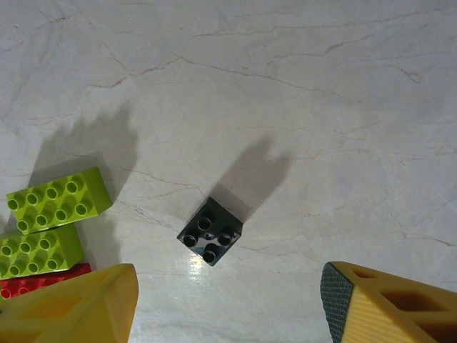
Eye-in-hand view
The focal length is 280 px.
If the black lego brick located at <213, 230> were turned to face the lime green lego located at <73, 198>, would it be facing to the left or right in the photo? left
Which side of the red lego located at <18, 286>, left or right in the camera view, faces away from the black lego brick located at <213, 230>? left
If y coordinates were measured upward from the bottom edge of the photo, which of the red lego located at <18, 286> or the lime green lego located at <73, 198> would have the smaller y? the red lego
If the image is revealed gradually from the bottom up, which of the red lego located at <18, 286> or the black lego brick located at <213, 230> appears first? the red lego
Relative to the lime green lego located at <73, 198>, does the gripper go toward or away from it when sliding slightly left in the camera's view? toward
